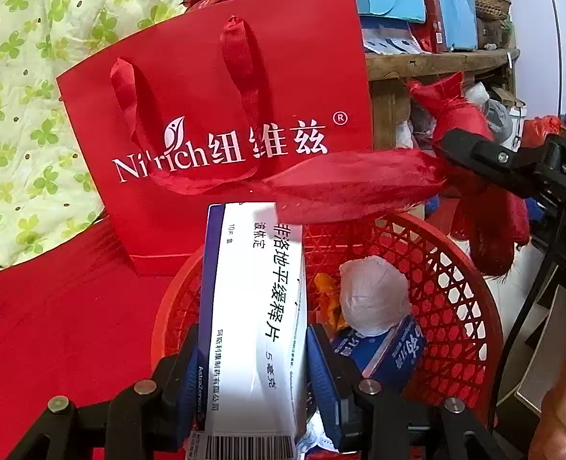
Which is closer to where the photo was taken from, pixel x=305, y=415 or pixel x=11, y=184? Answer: Going with pixel x=305, y=415.
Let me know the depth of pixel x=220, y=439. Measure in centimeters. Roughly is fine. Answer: Looks like 8 cm.
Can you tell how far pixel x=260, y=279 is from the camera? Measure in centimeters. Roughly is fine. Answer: Around 11 cm.
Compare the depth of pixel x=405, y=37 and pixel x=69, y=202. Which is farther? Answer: Pixel x=69, y=202, by depth.
